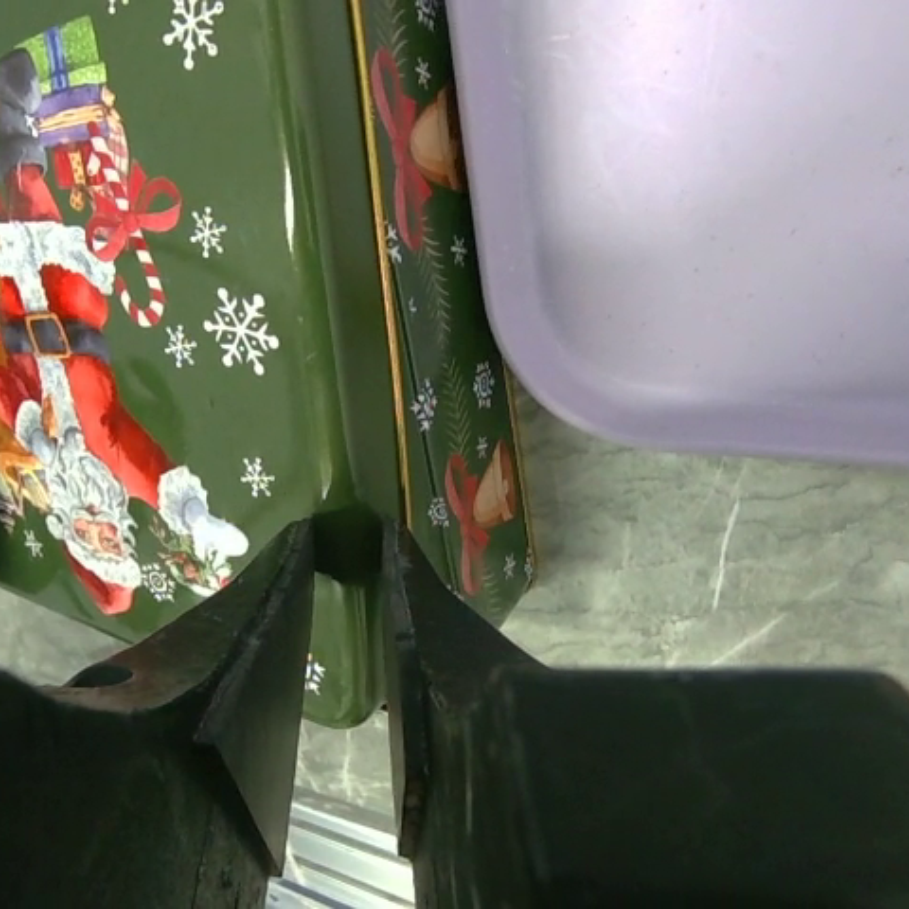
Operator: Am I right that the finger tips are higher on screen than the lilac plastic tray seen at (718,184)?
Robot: no
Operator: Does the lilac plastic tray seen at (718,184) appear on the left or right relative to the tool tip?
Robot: right
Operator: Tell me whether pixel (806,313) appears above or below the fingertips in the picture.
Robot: above
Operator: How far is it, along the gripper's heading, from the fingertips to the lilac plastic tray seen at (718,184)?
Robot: approximately 4.8 cm
